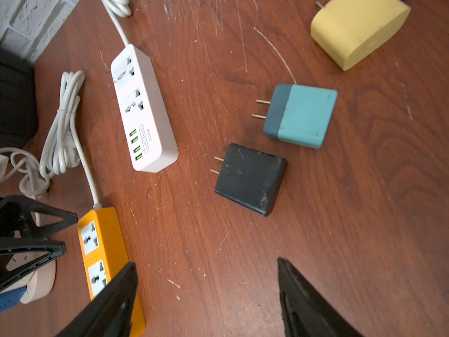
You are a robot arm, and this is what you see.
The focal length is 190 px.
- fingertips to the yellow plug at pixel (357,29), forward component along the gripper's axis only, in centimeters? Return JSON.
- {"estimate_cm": 9.5}
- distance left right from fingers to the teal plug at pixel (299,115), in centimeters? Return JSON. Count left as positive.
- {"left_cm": -6.6}
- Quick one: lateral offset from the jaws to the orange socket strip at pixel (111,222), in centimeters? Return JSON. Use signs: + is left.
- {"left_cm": 14.1}
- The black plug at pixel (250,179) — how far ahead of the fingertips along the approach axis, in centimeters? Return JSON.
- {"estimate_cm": 7.3}
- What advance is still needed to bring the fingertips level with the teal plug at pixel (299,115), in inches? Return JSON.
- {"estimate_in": 3.3}
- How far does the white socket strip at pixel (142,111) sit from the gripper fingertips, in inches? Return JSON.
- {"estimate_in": 7.4}
